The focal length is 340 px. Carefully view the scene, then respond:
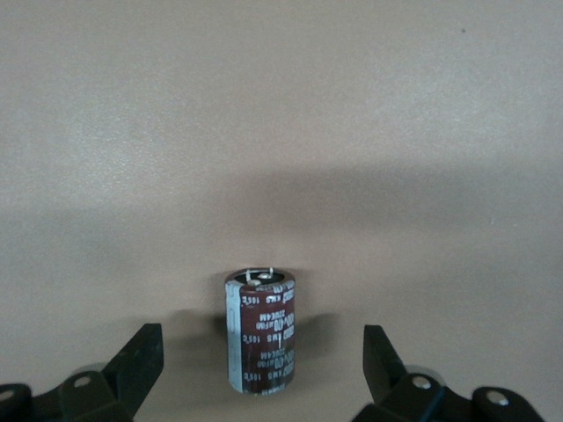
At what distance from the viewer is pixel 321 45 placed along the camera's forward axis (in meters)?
0.151

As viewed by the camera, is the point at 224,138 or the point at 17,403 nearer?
the point at 17,403

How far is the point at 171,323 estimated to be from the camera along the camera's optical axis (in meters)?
0.163

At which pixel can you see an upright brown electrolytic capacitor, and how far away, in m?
(261, 330), 0.135 m

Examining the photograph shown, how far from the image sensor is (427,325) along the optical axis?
17.1cm

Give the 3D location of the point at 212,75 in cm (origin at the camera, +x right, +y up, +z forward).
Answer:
(-3.2, 6.2, 15.0)

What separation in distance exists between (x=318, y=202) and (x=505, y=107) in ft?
0.325

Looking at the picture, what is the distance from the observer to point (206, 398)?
16.9 cm

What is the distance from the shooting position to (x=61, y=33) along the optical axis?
0.144 meters

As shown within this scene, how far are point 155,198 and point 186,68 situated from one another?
0.059 metres

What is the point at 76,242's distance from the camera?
6.11 inches

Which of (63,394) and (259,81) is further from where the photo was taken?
(259,81)

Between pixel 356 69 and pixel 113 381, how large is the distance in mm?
156

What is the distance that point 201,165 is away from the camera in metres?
0.154

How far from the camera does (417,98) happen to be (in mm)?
156

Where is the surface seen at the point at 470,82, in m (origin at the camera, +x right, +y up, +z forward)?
(0.086, 0.062, 0.157)

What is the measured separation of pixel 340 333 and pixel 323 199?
68 millimetres
